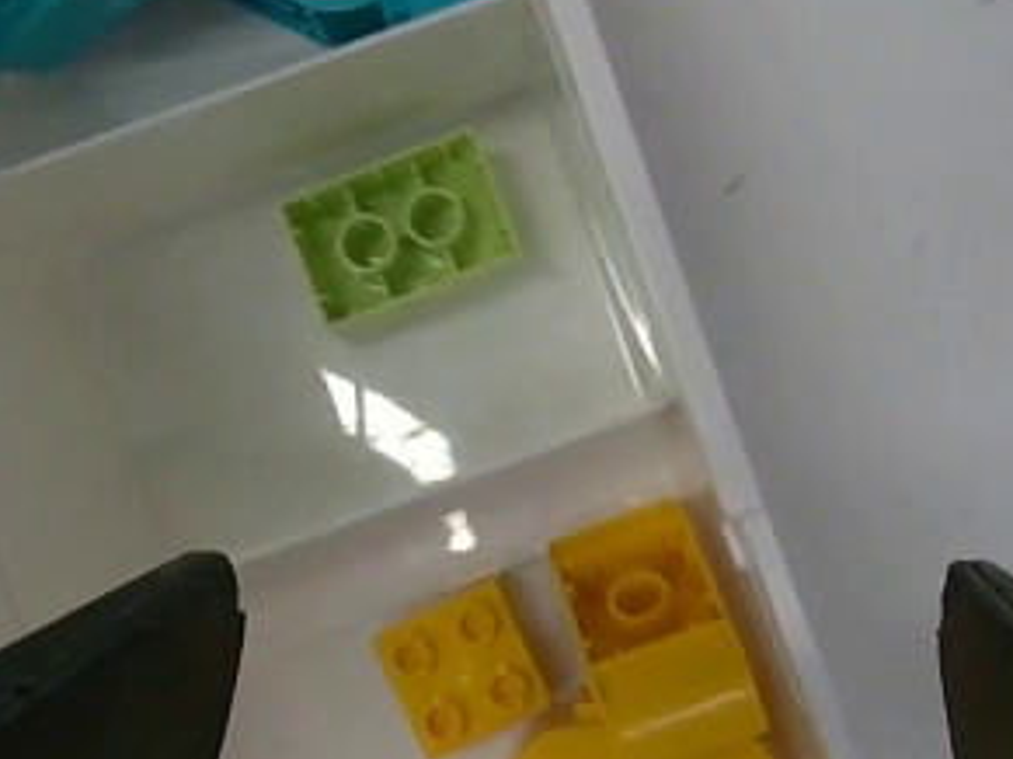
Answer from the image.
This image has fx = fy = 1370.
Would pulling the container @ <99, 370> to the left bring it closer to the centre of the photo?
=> no
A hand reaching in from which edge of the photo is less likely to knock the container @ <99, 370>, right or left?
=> right
